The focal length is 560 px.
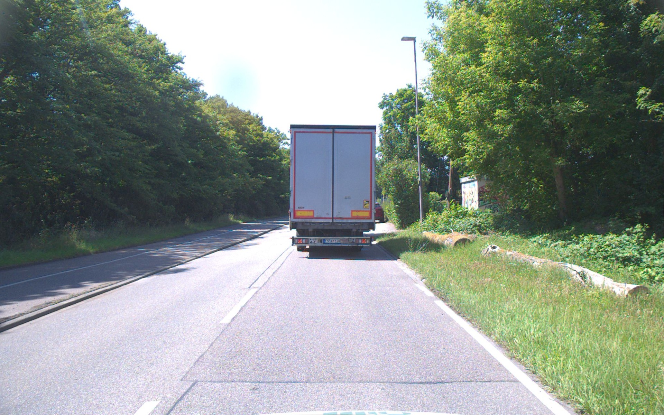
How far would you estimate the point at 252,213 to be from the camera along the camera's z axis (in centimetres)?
7278

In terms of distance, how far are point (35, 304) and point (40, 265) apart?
326 inches

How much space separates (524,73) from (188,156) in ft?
88.4

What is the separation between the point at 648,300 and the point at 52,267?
15.6 metres

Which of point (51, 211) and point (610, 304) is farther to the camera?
point (51, 211)

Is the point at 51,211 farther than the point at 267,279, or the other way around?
the point at 51,211

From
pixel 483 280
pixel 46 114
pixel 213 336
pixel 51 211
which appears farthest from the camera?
pixel 51 211

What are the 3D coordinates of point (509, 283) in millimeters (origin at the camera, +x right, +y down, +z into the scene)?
(2706, 1195, 8798)

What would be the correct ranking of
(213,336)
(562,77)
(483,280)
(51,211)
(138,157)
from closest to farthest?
(213,336) < (483,280) < (562,77) < (51,211) < (138,157)

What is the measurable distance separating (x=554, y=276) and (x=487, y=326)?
3.35m

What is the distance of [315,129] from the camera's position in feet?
52.7

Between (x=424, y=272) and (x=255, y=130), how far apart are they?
60.6 meters

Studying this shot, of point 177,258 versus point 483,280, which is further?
point 177,258

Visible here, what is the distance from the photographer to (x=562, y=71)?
16142 millimetres

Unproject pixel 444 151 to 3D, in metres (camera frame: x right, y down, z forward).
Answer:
(3.99, -1.85, 20.80)

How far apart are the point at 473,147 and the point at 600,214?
468 centimetres

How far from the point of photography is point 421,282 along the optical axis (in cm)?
1105

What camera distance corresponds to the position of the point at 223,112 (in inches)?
2309

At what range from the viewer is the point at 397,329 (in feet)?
22.6

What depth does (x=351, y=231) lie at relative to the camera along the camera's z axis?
57.5 ft

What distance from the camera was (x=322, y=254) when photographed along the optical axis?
1763 centimetres

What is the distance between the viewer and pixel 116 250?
23.5 m

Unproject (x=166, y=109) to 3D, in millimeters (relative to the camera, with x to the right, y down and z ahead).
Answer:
(-11967, -6316, 39186)
